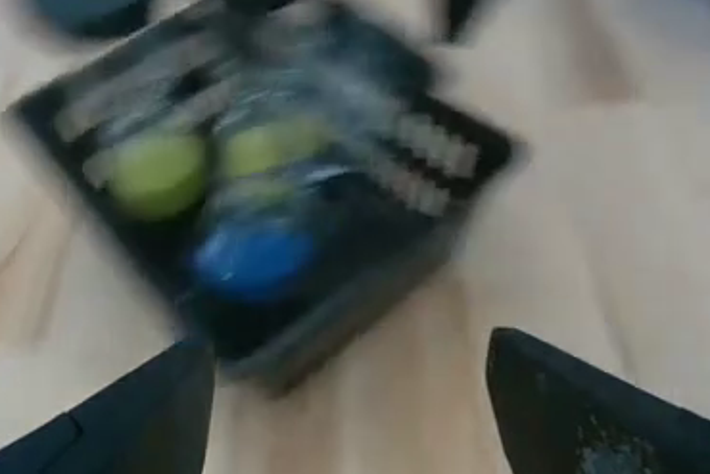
Question: Find the depth of the blue disc. Round it.
Answer: 0.19 m

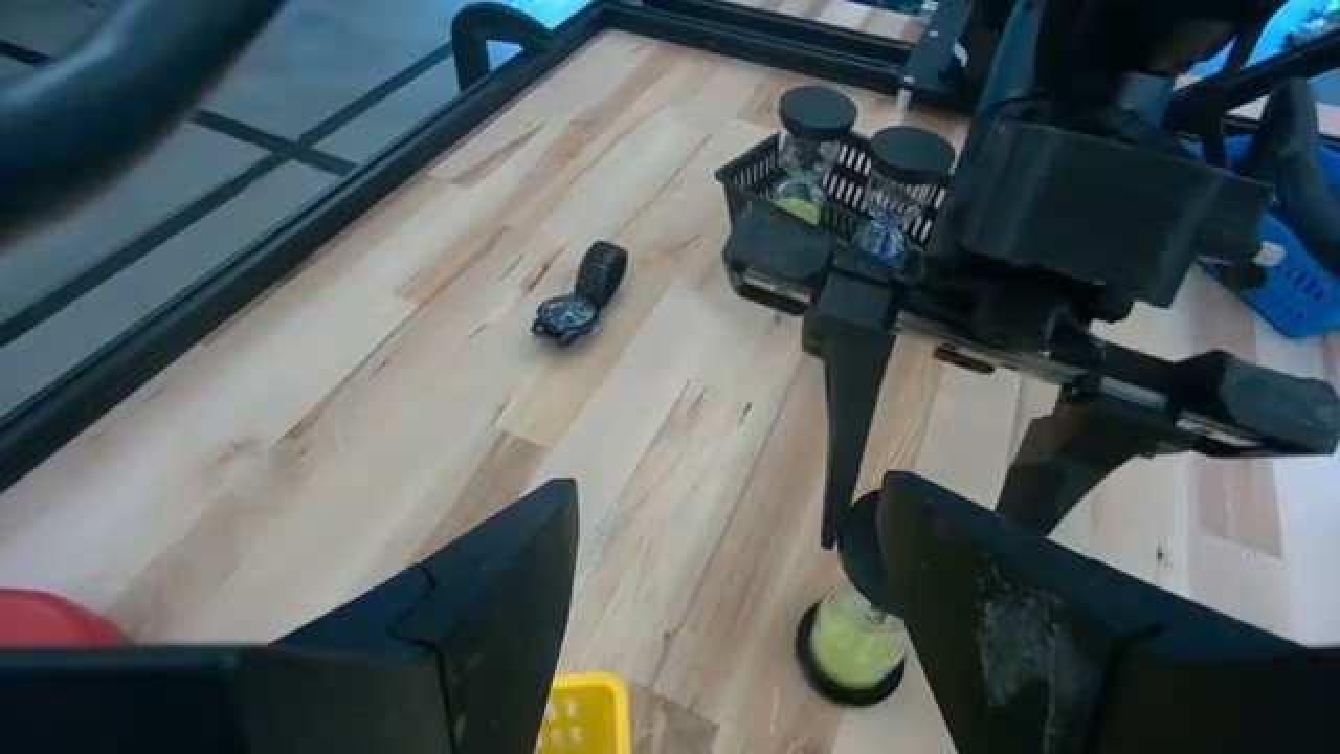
Question: Find the depth of the black lid seen at (817, 112). Round it.
Answer: 0.39 m

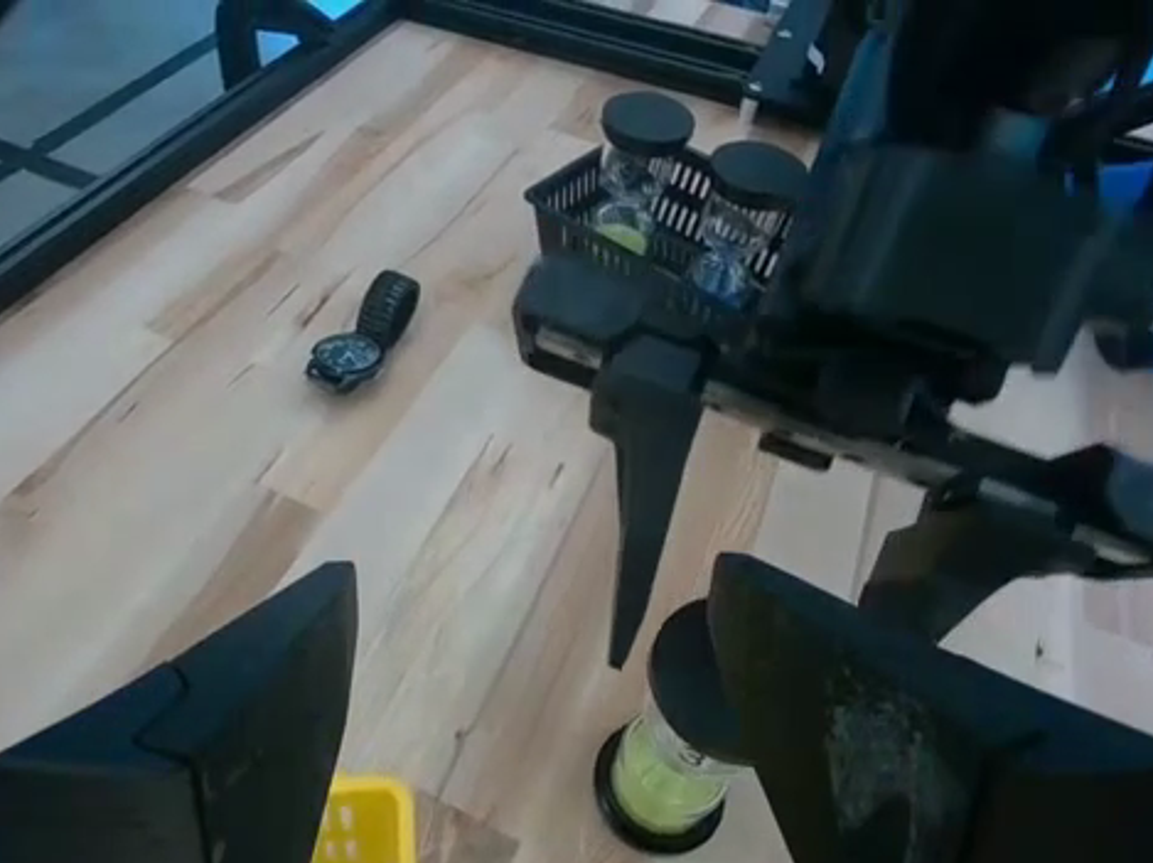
Question: Find the depth of the black lid seen at (647, 121). Round it.
Answer: 0.39 m

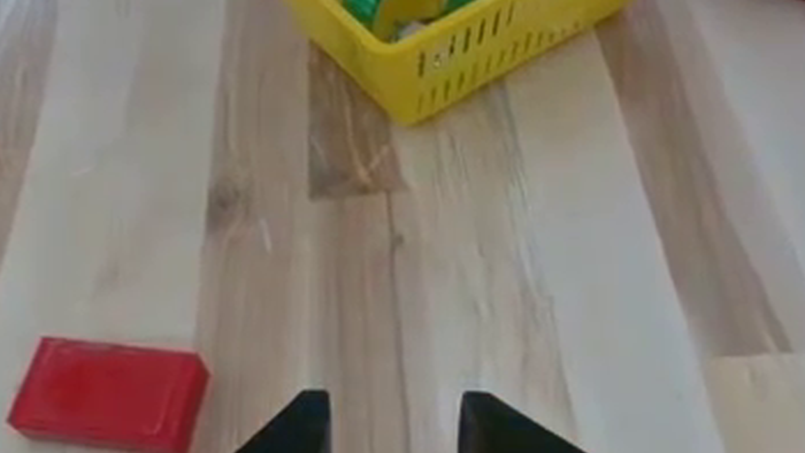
Question: Find the depth of the small red block. Round it.
Answer: 0.26 m

